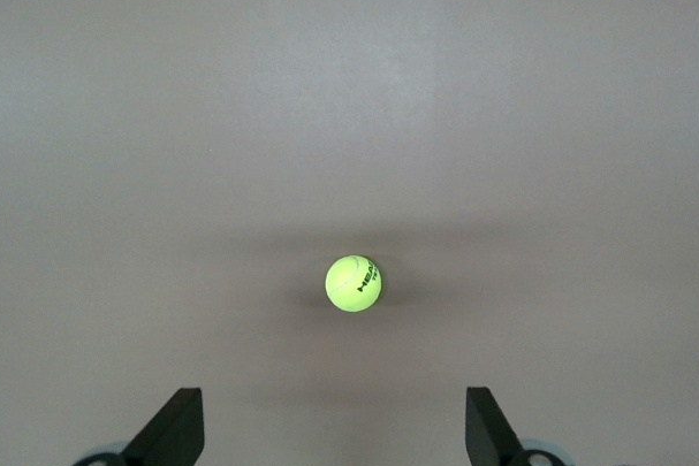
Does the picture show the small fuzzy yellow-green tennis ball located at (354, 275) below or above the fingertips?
above
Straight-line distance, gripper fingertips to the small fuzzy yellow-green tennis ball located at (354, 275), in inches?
12.5
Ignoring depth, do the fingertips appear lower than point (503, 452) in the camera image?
no
